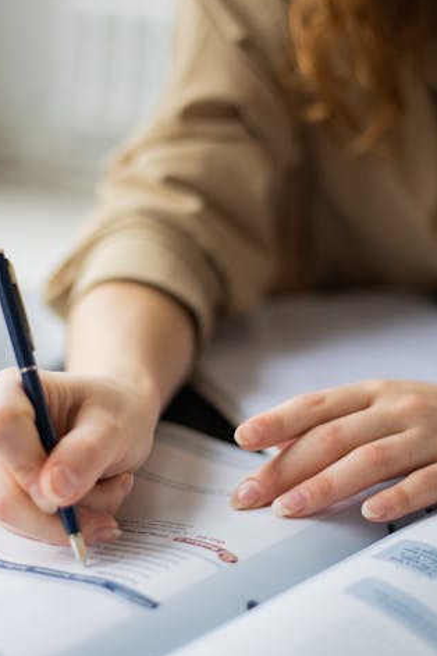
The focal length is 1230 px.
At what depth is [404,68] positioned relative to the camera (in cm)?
105

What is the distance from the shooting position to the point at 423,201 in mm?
1078

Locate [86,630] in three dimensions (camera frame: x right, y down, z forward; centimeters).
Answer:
(-5, 12, 51)

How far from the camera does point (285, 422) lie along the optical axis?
2.29 ft

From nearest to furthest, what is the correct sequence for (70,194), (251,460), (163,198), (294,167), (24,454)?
(24,454) < (251,460) < (163,198) < (294,167) < (70,194)

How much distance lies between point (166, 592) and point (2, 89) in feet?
8.47

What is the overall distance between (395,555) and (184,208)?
444 mm

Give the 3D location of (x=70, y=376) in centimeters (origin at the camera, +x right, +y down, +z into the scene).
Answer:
(-8, 3, 66)

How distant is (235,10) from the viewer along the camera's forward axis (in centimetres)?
103

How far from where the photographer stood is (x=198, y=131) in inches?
39.9

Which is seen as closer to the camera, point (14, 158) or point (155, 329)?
point (155, 329)

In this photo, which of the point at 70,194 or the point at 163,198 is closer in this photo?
the point at 163,198

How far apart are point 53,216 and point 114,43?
433 millimetres

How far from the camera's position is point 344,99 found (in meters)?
1.06

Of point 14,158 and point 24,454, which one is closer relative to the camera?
point 24,454

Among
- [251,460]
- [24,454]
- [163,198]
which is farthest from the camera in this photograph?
[163,198]

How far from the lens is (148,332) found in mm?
821

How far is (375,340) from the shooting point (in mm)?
961

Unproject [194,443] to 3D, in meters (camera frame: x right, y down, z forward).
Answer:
(-0.01, 0.07, 0.75)

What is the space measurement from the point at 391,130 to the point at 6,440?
1.92ft

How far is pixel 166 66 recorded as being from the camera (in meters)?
2.90

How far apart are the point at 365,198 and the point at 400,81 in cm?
12

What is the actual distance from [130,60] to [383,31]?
1928 mm
